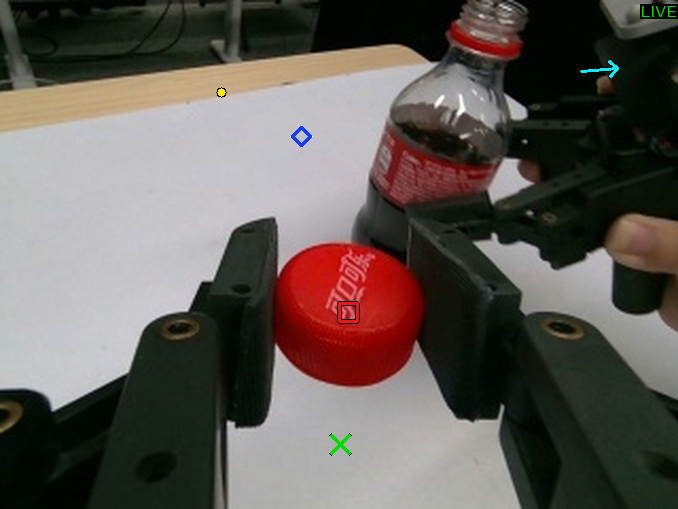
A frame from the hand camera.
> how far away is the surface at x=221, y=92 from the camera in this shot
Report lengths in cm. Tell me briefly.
48.7 cm or so.
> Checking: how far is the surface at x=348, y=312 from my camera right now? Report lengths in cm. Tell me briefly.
Its depth is about 9.4 cm.
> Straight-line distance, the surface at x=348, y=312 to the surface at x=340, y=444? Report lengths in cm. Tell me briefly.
About 18.1 cm apart.
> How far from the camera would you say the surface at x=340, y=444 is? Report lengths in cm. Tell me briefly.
Around 25.1 cm.
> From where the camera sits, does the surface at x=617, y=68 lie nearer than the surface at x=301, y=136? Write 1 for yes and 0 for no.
1
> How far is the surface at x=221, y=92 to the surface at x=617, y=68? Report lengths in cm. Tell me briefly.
About 39.7 cm.
